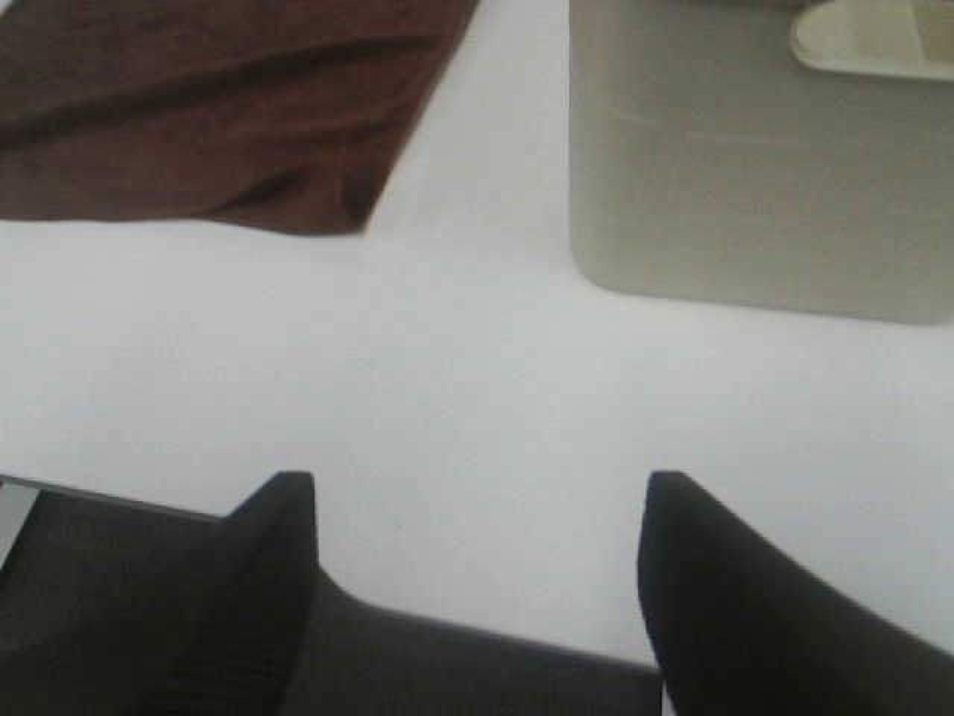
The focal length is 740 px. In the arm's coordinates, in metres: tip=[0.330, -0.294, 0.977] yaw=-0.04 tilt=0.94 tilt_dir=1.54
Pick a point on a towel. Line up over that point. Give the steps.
Towel: at (224, 105)
Going straight down, the gripper lands at: (470, 704)
Gap right in the picture ≈ -0.157 m
Gap up in the picture ≈ 0.343 m
Picture right, in the arm's axes = (cos(yaw), sin(yaw)) = (cos(-0.04), sin(-0.04)) = (0.999, -0.040)
Picture up, in the arm's axes = (-sin(yaw), cos(yaw)) = (0.040, 0.999)
Move = gap right × picture right + gap up × picture up = -0.157 × (0.999, -0.040) + 0.343 × (0.040, 0.999) = (-0.143, 0.349) m
Goal = tip + move = (0.330, -0.294) + (-0.143, 0.349) = (0.187, 0.055) m
Length of the move = √((-0.143)² + 0.349²) = 0.377 m
Lined up before the move (within 0.02 m)? 0.377 ≥ 0.02, so no
